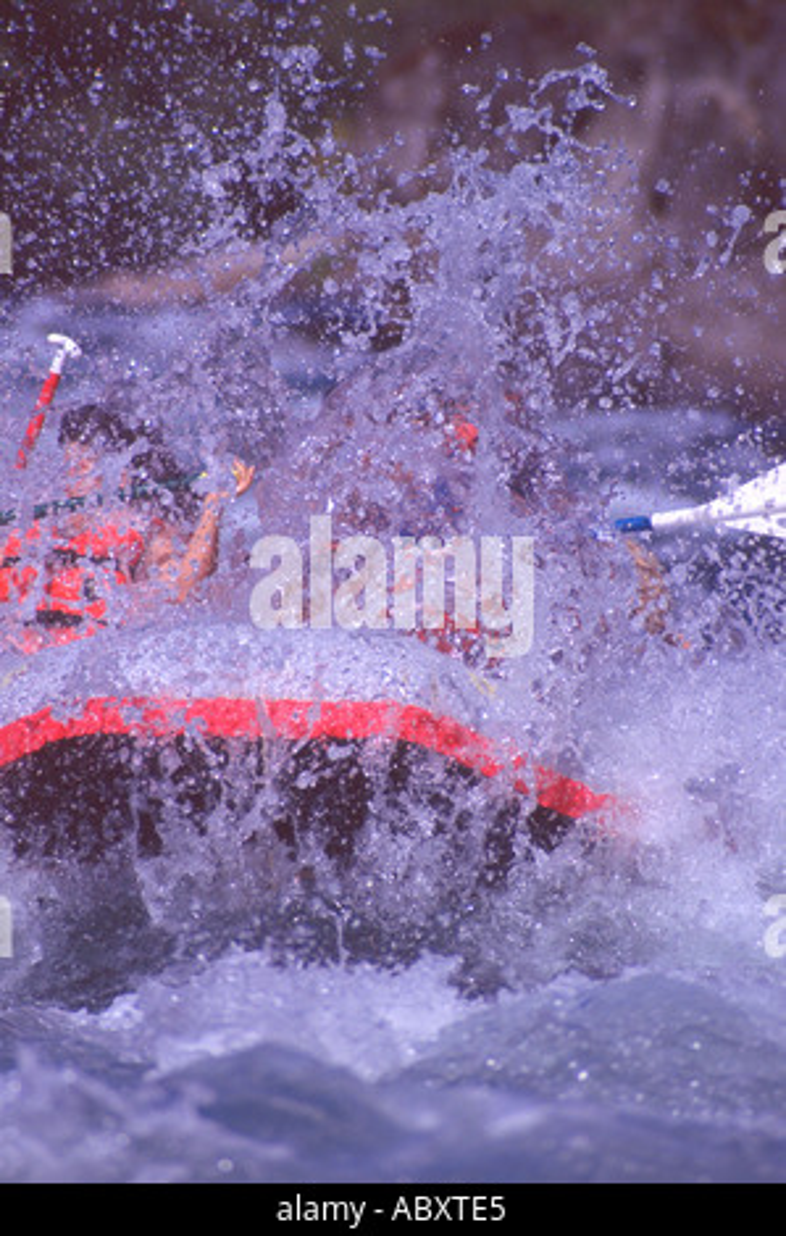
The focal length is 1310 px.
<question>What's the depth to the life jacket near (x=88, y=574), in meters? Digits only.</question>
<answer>3.002</answer>
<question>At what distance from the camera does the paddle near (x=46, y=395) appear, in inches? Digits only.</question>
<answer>156.5</answer>
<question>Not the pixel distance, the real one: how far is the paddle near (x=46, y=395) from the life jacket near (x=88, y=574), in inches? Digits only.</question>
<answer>46.7</answer>
